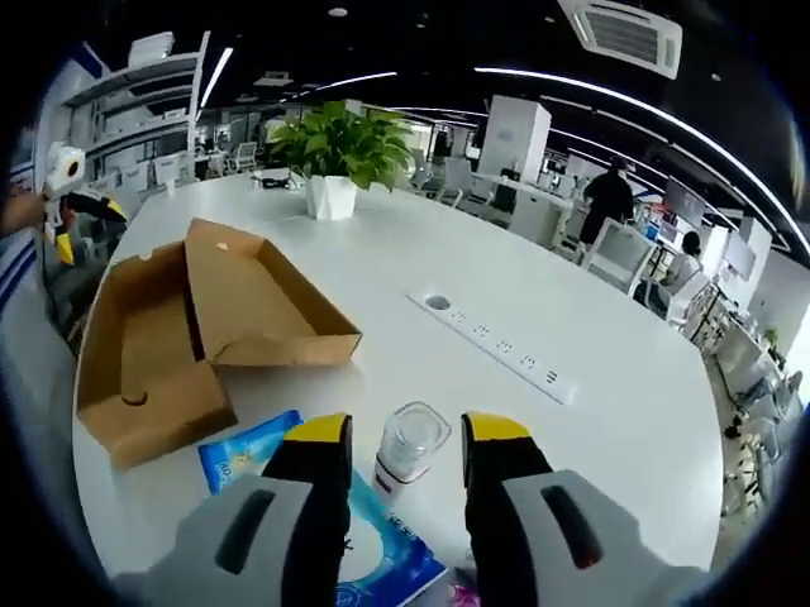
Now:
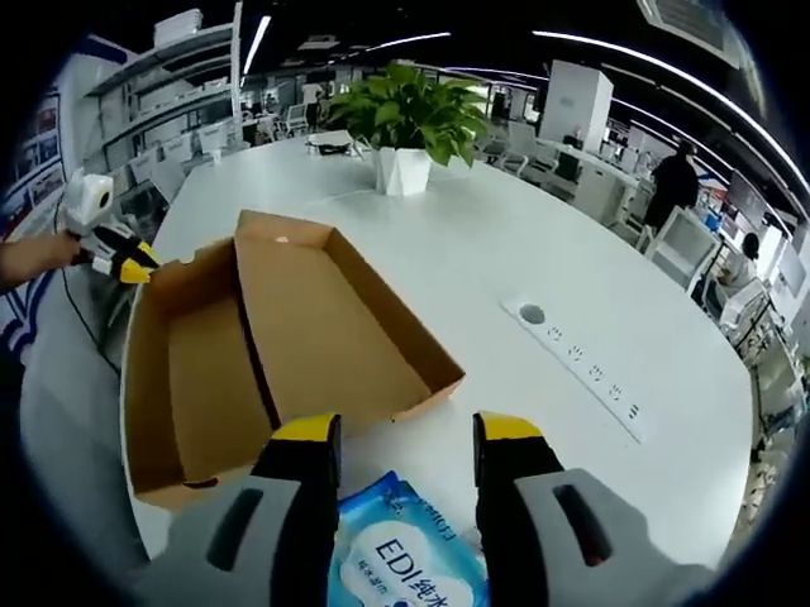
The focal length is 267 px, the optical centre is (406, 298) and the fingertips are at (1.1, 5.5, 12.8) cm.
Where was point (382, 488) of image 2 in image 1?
[285, 423]
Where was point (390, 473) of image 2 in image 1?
[292, 411]
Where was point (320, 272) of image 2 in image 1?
[253, 275]
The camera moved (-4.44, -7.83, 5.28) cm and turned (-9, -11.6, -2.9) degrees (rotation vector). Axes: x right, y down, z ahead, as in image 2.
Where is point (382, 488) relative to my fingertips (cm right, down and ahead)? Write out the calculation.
Same point in image 1: (285, 423)
Lens distortion: too large to triangulate
Depth ≈ 16.3 cm
Right of the camera ≈ -1.8 cm
Down from the camera ≈ 14.3 cm
From the fingertips = (right, down, depth) - fingertips = (-1.8, 14.3, 16.3) - (1.1, 5.5, 12.8) = (-2.9, 8.8, 3.5) cm
Is that point where the fingertips would close? no
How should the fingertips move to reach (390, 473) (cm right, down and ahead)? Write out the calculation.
Same point in image 1: (292, 411)
Lens distortion: too large to triangulate
Depth ≈ 17.4 cm
Right of the camera ≈ -1.2 cm
Down from the camera ≈ 13.5 cm
From the fingertips = (right, down, depth) - fingertips = (-1.2, 13.5, 17.4) - (1.1, 5.5, 12.8) = (-2.3, 8.0, 4.6) cm
Is that point where the fingertips would close? no
